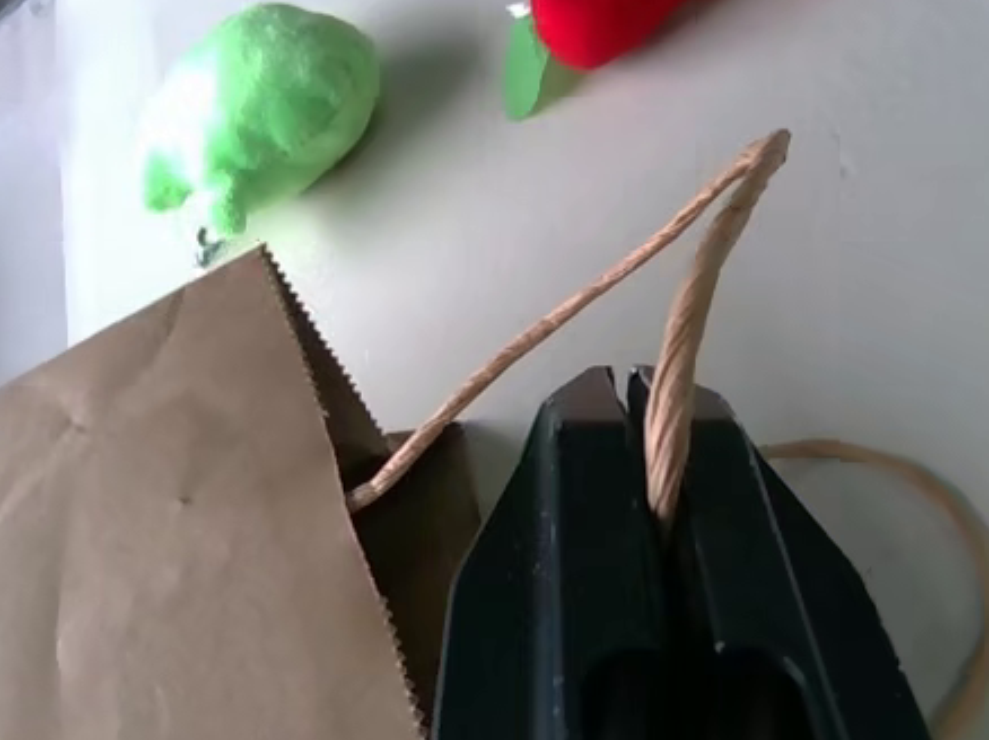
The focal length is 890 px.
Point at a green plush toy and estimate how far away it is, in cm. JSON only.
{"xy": [267, 102], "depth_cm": 27.3}
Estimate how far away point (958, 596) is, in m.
0.17
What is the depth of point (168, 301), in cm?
15.9
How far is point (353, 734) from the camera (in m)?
0.10
